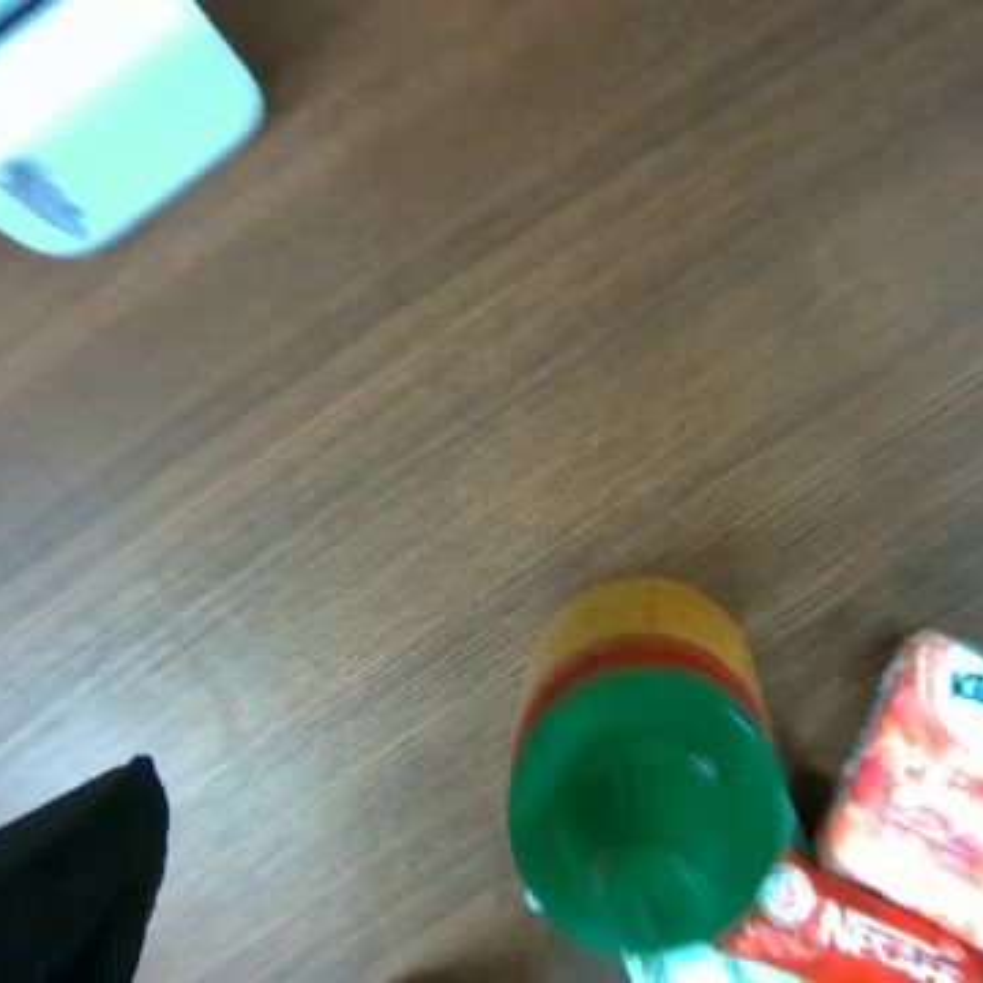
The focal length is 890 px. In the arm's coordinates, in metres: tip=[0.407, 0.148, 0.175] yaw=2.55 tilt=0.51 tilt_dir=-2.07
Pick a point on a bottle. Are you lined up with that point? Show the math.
Bottle: pixel (648, 804)
Going straight down, the gripper lands at: (599, 755)
Gap right in the image ≈ 0.008 m
Gap up in the image ≈ -0.006 m
Image right, in the arm's axes = (cos(yaw), sin(yaw)) = (cos(2.55), sin(2.55)) = (-0.830, 0.558)
Image up, in the arm's axes = (-sin(yaw), cos(yaw)) = (-0.558, -0.830)
Move = gap right × image right + gap up × image up = 0.008 × (-0.830, 0.558) + (-0.006) × (-0.558, -0.830) = (-0.003, 0.009) m
New position = tip + move = (0.407, 0.148) + (-0.003, 0.009) = (0.404, 0.157) m
Length of the move = √((-0.003)² + 0.009²) = 0.009 m
Lined up (within 0.02 m)? 0.009 < 0.02, so yes
